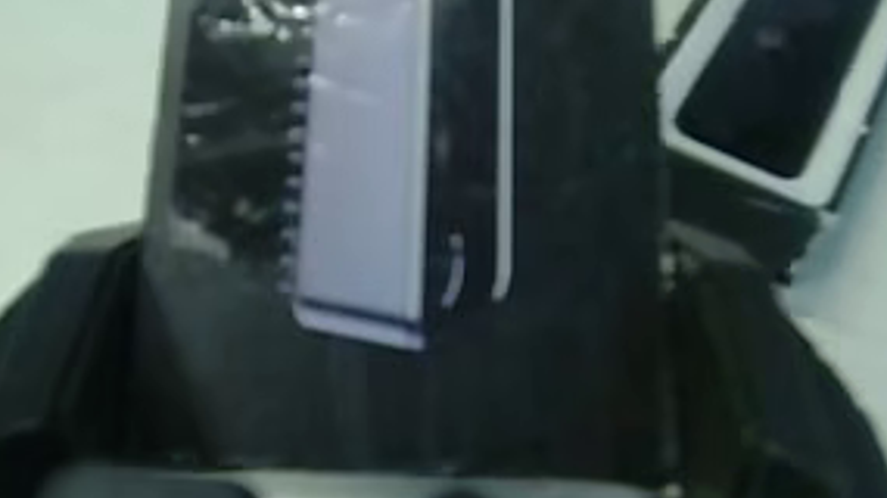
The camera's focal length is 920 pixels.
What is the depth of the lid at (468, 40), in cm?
10.9
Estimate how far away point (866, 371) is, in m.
0.208
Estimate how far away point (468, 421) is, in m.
0.096
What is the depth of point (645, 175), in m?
0.105
